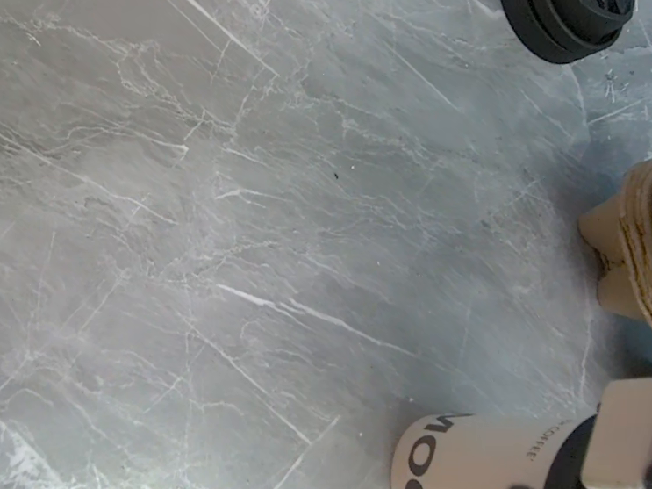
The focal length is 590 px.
Find out if the surface at <227, 209> is farther than 100 millimetres from the camera
(yes/no)
Answer:
Yes.
Tell me whether the surface at <58, 333> is closer to the camera than the surface at <637, 188>. (yes/no)
Answer:
Yes.
600 millimetres — is the surface at <148, 469> closer than that to the camera? (yes/no)
Answer:
Yes.
In this picture, how far from the camera is the surface at <118, 94>, in millimetres?
Answer:
273
